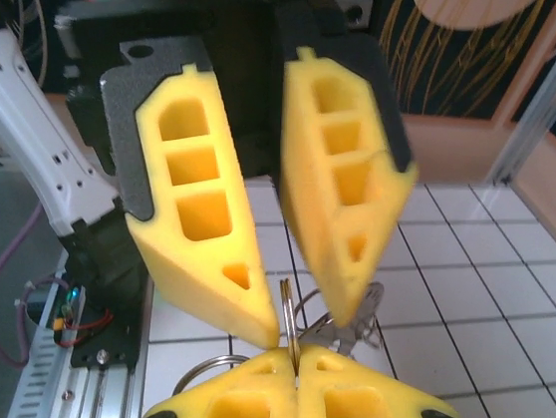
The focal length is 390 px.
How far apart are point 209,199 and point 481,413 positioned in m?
0.511

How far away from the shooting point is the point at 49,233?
577 millimetres

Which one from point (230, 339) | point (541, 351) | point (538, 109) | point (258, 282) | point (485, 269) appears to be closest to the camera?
point (258, 282)

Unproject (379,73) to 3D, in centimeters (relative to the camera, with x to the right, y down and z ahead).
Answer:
(2.6, -3.5, 10.3)

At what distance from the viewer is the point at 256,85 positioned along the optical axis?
129 mm

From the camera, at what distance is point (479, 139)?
816 millimetres

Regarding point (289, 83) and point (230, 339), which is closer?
point (289, 83)

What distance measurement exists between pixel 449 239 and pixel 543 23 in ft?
1.316

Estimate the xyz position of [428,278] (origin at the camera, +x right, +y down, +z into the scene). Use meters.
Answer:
(0.234, 0.108, 0.601)

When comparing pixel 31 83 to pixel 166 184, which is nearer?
pixel 166 184

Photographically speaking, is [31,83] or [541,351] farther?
[541,351]

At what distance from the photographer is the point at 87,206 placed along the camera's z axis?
0.401 m

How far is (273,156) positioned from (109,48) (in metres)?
0.059

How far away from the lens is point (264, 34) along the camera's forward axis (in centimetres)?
11.8

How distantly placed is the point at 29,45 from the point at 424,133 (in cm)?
68.9

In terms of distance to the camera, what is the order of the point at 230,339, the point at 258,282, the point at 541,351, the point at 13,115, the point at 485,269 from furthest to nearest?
the point at 485,269, the point at 541,351, the point at 230,339, the point at 13,115, the point at 258,282

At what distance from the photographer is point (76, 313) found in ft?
1.576

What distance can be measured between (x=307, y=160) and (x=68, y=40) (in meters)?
0.070

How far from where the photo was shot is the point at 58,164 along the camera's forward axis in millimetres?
389

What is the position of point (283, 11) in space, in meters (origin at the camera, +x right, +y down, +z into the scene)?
(0.002, -0.054, 0.109)

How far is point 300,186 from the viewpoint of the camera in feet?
0.347

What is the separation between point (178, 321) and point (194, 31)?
0.442 m

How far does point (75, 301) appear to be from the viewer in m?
0.490
